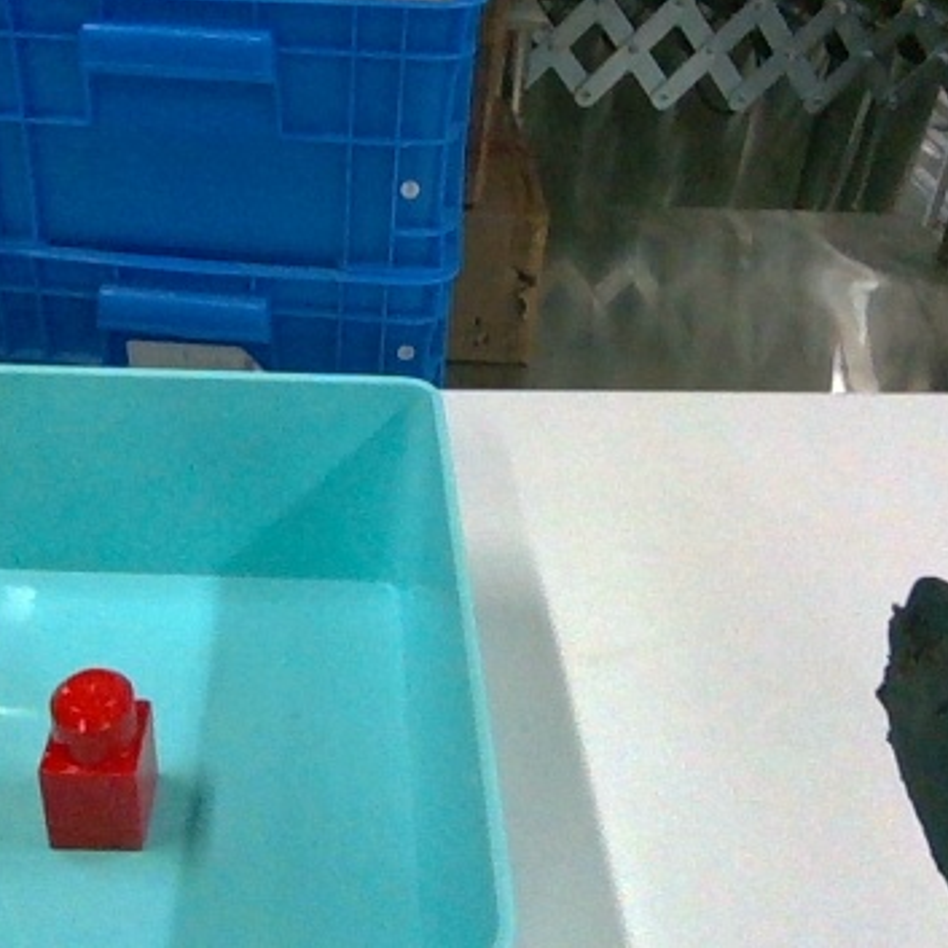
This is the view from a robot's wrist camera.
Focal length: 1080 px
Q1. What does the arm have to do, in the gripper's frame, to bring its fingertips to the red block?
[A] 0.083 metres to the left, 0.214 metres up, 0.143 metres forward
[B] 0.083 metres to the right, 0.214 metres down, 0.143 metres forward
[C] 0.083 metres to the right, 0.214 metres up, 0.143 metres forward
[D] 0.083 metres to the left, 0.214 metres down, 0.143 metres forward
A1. D

